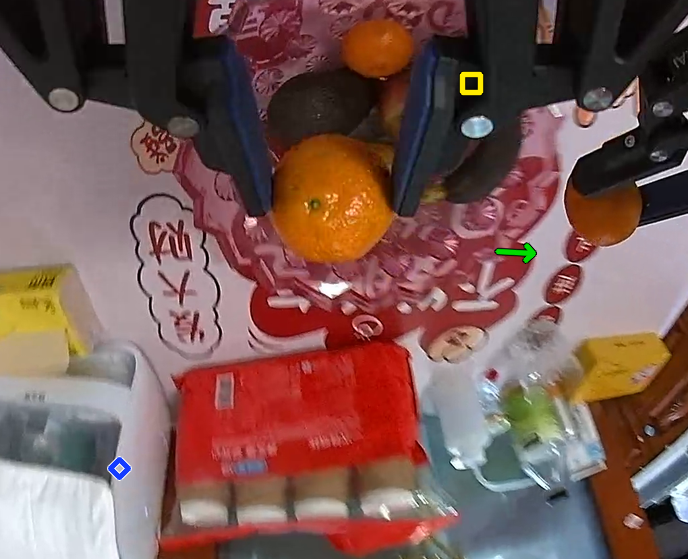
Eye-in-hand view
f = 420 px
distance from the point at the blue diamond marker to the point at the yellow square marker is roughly 417 millimeters
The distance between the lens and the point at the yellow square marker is 74 millimeters.
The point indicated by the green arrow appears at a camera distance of 422 millimeters.
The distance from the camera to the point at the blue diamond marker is 328 millimeters.
